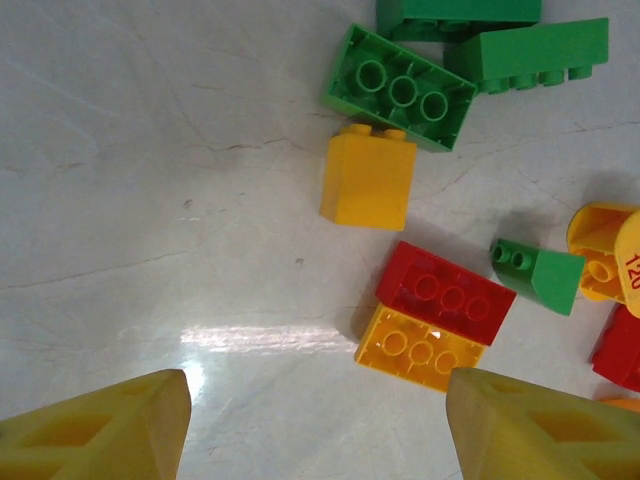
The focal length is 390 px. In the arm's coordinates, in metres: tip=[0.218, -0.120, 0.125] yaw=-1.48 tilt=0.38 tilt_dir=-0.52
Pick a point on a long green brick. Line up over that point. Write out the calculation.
Long green brick: at (518, 59)
Where the gripper would land: (267, 281)
Gap right in the picture: about 0.107 m
Gap up in the picture: about 0.102 m
Picture right, in the arm's axes = (cos(yaw), sin(yaw)) = (cos(-1.48), sin(-1.48)) = (0.091, -0.996)
Picture up, in the arm's axes = (-sin(yaw), cos(yaw)) = (0.996, 0.091)
Move = gap right * picture right + gap up * picture up = 0.107 * (0.091, -0.996) + 0.102 * (0.996, 0.091) = (0.111, -0.097) m
New position = tip + move = (0.218, -0.120) + (0.111, -0.097) = (0.329, -0.217) m
Length of the move = sqrt(0.111^2 + (-0.097)^2) = 0.147 m
Lined up already (within 0.02 m)? 0.147 >= 0.02, so no
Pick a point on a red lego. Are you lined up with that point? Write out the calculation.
Red lego: at (423, 285)
Where the gripper would land: (267, 281)
Gap right in the picture: about 0.074 m
Gap up in the picture: about -0.002 m
Picture right, in the arm's axes = (cos(yaw), sin(yaw)) = (cos(-1.48), sin(-1.48)) = (0.091, -0.996)
Picture up, in the arm's axes = (-sin(yaw), cos(yaw)) = (0.996, 0.091)
Move = gap right * picture right + gap up * picture up = 0.074 * (0.091, -0.996) + (-0.002) * (0.996, 0.091) = (0.005, -0.074) m
New position = tip + move = (0.218, -0.120) + (0.005, -0.074) = (0.223, -0.194) m
Length of the move = sqrt(0.005^2 + (-0.074)^2) = 0.074 m
Lined up (within 0.02 m)? 0.074 >= 0.02, so no
